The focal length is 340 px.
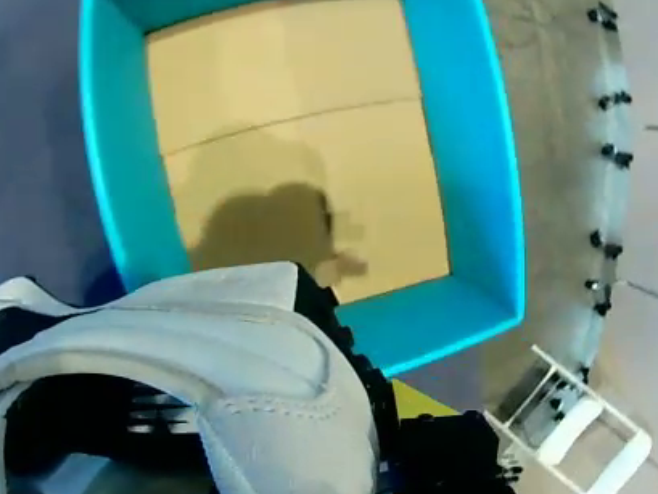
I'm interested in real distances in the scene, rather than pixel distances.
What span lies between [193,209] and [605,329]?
6.707 feet

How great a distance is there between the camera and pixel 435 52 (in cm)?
28.1

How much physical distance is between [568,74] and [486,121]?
1.53m

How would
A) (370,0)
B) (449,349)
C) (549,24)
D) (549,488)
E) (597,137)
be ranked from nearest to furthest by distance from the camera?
(449,349), (370,0), (549,24), (597,137), (549,488)

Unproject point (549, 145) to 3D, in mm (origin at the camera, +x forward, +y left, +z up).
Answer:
(1222, -960, 462)

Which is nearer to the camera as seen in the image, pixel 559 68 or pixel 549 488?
pixel 559 68

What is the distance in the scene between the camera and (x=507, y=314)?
0.887 ft

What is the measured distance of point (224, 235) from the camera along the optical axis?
345 millimetres

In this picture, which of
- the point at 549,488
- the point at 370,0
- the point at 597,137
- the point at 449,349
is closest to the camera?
the point at 449,349

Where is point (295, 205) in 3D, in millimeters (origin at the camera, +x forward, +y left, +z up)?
(349, 35, 43)

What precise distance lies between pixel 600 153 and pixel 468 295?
5.406 ft

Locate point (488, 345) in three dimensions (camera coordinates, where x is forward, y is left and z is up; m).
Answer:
(1.410, -0.736, -0.459)

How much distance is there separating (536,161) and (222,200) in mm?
1372

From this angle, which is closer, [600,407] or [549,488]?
[600,407]

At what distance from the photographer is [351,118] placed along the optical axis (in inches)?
13.21

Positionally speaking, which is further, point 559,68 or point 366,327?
point 559,68

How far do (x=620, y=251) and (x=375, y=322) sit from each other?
1.76m

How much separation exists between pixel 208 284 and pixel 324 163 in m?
0.25

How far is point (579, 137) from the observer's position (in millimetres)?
1239

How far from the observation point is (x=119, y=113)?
221 mm

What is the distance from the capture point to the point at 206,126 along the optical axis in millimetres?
317

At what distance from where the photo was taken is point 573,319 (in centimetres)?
148.5

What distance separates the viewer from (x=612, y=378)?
1289 millimetres
